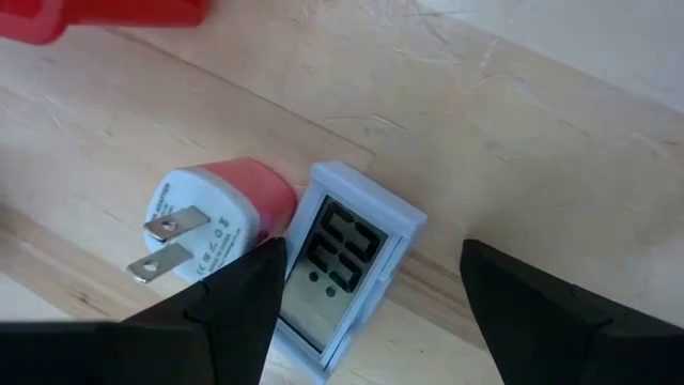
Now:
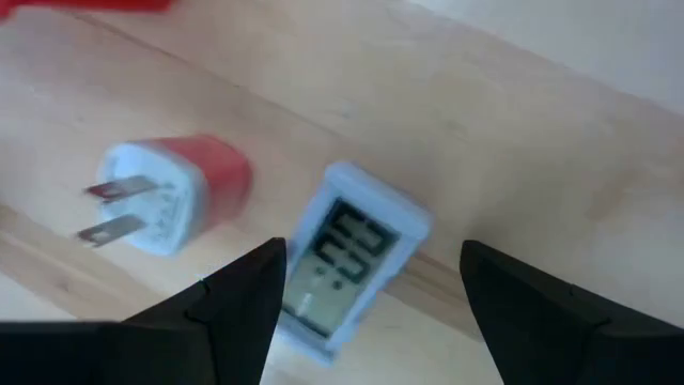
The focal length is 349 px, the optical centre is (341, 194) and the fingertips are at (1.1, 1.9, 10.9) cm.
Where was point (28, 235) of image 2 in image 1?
[47, 247]
